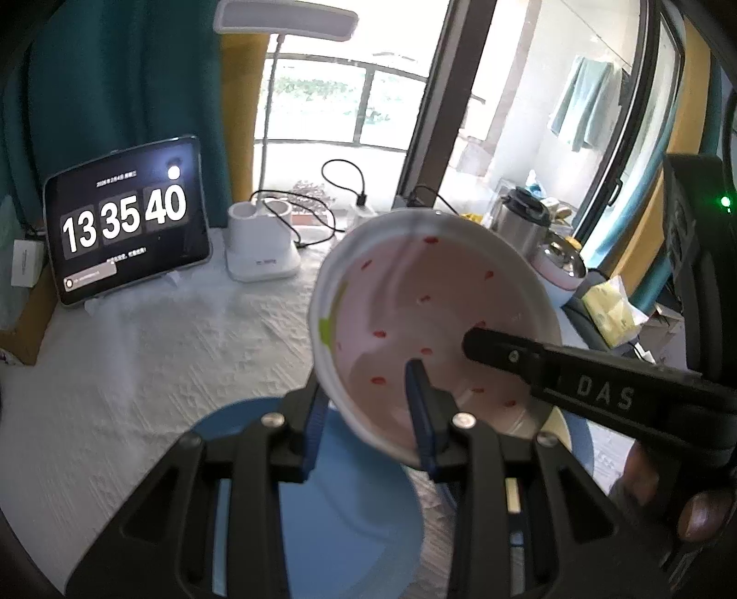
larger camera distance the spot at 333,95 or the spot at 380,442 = the spot at 333,95
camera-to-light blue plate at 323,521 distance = 6.6 in
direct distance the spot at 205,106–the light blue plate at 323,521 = 17.5 in
